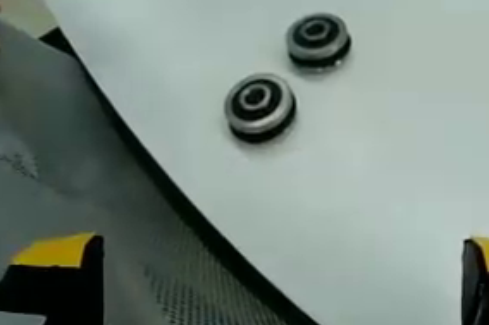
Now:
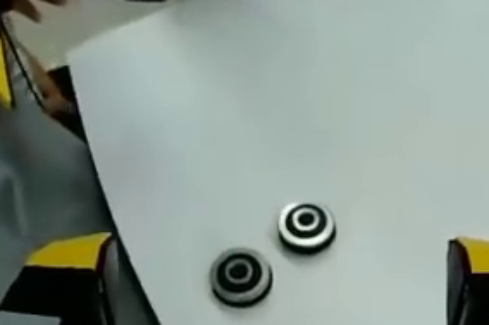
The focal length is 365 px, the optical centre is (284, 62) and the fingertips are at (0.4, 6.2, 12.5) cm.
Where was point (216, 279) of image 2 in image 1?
[231, 111]
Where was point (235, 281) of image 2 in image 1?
[252, 107]
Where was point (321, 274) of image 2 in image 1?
[340, 95]
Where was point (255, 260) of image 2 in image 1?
[271, 81]
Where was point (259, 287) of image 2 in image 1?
[280, 111]
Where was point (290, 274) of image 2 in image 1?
[308, 95]
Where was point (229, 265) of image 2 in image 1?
[244, 93]
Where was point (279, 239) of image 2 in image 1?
[291, 59]
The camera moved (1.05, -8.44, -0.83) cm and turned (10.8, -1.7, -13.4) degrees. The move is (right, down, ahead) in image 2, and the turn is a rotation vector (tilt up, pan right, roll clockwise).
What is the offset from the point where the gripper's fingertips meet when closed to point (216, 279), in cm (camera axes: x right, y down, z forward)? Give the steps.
Same point in image 1: (231, 111)
Lens distortion: too large to triangulate
Depth ≈ 21.2 cm
Right of the camera ≈ -4.6 cm
Down from the camera ≈ 14.6 cm
From the fingertips = (right, down, depth) − fingertips = (-4.6, 14.6, 21.2) − (0.4, 6.2, 12.5) = (-5.0, 8.4, 8.7) cm
Between the fingers? no
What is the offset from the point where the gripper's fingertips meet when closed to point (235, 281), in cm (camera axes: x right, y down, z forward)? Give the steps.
Same point in image 1: (252, 107)
Lens distortion: too large to triangulate
Depth ≈ 20.8 cm
Right of the camera ≈ -3.2 cm
Down from the camera ≈ 14.4 cm
From the fingertips = (right, down, depth) − fingertips = (-3.2, 14.4, 20.8) − (0.4, 6.2, 12.5) = (-3.6, 8.2, 8.3) cm
Between the fingers? no
